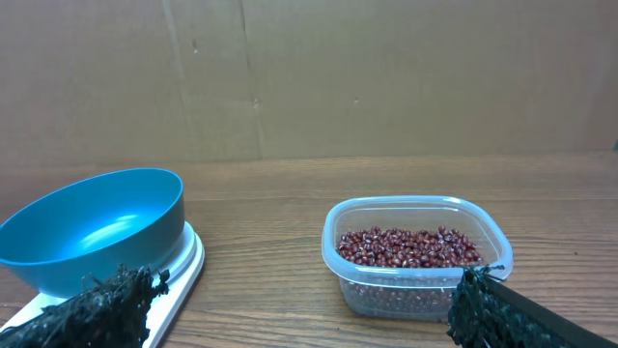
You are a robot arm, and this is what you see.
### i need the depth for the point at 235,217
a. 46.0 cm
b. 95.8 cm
a.

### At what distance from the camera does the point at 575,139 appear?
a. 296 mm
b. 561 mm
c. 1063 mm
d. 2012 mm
b.

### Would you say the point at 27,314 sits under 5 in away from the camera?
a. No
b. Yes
a.

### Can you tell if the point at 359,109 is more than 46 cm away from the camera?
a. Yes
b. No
a.

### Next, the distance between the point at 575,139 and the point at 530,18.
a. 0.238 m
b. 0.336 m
a.

